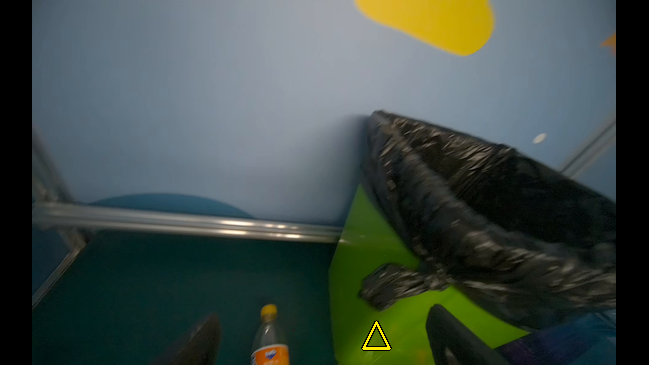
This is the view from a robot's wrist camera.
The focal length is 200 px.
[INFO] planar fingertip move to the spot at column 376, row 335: Right 80 millimeters / down 198 millimeters
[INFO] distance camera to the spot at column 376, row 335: 284 millimeters
